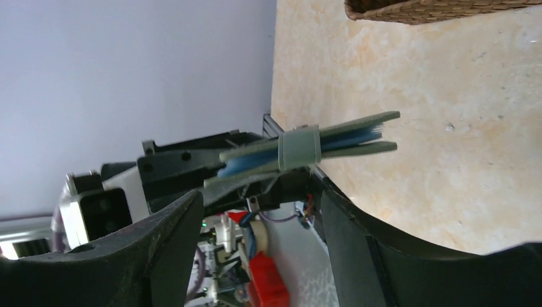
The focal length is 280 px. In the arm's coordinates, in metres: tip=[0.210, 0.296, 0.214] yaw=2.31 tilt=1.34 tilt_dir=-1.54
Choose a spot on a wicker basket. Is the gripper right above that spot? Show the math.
Wicker basket: pixel (405, 15)
Where the gripper would land: (513, 169)
Gap right in the image ≈ -0.062 m
Gap up in the image ≈ 0.121 m
Image right, in the arm's axes = (cos(yaw), sin(yaw)) = (cos(2.31), sin(2.31)) = (-0.674, 0.739)
Image up, in the arm's axes = (-sin(yaw), cos(yaw)) = (-0.739, -0.674)
Move = gap right · image right + gap up · image up = -0.062 · (-0.674, 0.739) + 0.121 · (-0.739, -0.674) = (-0.048, -0.127) m
New position = tip + move = (0.210, 0.296) + (-0.048, -0.127) = (0.162, 0.169) m
Distance to move = √((-0.048)² + (-0.127)²) = 0.136 m
Lined up (within 0.02 m)? 0.136 ≥ 0.02, so no
